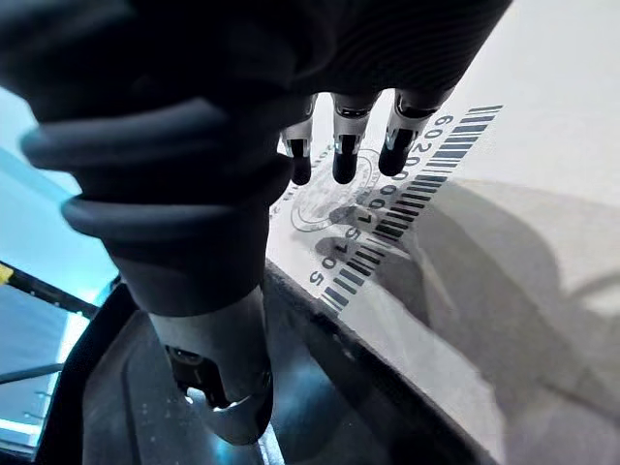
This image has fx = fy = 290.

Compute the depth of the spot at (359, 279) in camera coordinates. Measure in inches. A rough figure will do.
4 in.
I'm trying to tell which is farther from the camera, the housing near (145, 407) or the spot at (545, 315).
The housing near (145, 407).
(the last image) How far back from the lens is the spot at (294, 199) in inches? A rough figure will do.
7 in.
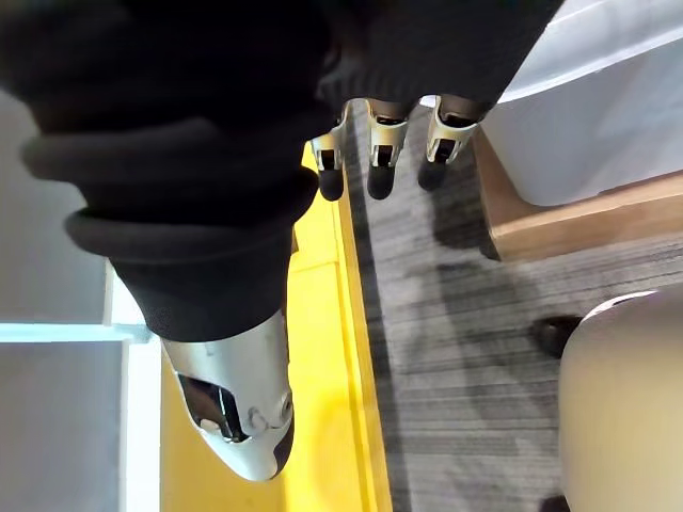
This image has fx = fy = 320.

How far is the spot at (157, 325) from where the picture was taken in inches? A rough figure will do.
3 in.
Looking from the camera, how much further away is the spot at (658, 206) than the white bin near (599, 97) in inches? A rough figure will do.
7 in.
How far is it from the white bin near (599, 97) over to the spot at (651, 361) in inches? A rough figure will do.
6 in.
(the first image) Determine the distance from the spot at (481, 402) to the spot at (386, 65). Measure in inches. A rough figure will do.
3 in.
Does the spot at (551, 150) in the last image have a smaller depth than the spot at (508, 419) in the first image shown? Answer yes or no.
No.
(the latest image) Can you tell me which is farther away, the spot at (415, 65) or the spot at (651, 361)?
The spot at (651, 361).
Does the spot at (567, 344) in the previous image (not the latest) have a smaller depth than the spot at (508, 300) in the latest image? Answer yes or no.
Yes.
